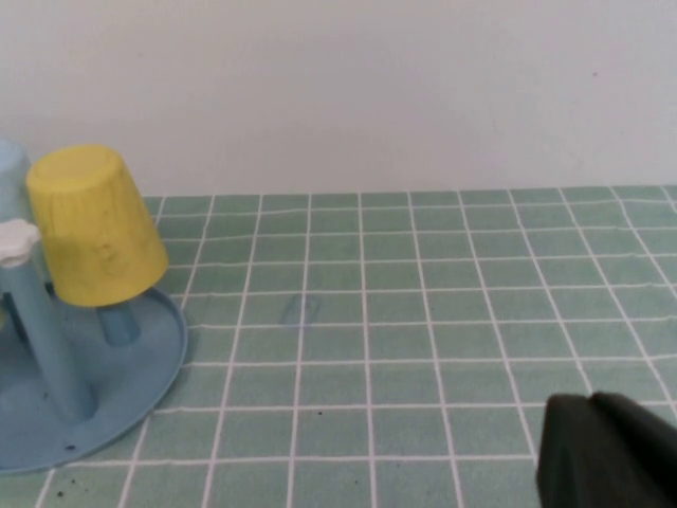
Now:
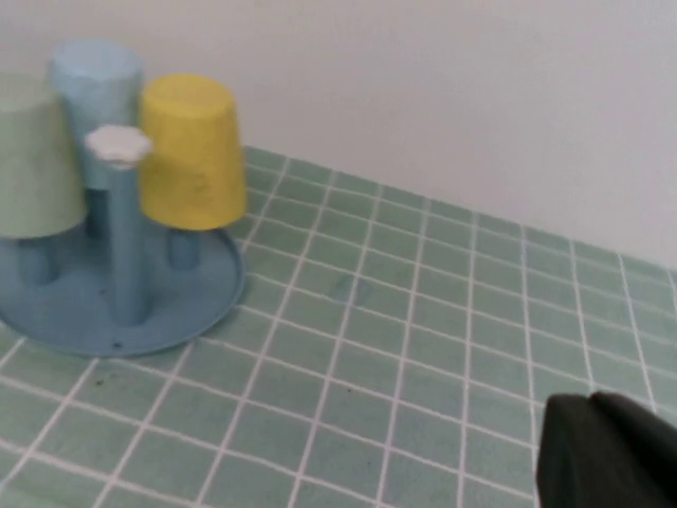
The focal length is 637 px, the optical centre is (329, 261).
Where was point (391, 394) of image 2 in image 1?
[364, 402]
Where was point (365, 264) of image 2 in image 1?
[309, 278]
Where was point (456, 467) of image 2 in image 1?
[446, 453]
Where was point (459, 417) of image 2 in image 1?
[437, 401]
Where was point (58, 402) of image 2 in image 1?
out of view
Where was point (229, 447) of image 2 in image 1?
out of view
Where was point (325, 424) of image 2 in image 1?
[302, 458]
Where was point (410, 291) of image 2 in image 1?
[361, 291]
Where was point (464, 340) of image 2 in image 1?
[425, 321]
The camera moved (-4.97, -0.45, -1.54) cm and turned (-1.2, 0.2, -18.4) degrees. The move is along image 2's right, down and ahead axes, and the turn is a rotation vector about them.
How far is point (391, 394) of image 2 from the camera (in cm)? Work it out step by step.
Same point in image 1: (364, 402)
Lens distortion: small
Without the rotation = (364, 402) rotated by (1.2, -0.2, 18.4) degrees = (318, 392)
Parallax in x = 318 - 391 = -73 px
Pixels from centre = 318 - 329 = -11 px
Depth = (focal length * move right - pixels from centre * move ahead) / parallax = (637 * (-4.97) - (-11) * (-1.54)) / (-73) = (-3165.89 - 16.94) / (-73) = -3182.83 / (-73) = 43.6 cm
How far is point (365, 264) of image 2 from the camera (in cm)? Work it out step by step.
Same point in image 1: (309, 278)
Lens distortion: small
Without the rotation = (309, 278) rotated by (1.2, -0.2, 18.4) degrees = (305, 257)
Parallax in x = 305 - 365 = -60 px
Pixels from centre = 305 - 329 = -24 px
Depth = (focal length * move right - pixels from centre * move ahead) / parallax = (637 * (-4.97) - (-24) * (-1.54)) / (-60) = (-3165.89 - 36.96) / (-60) = -3202.85 / (-60) = 53.4 cm
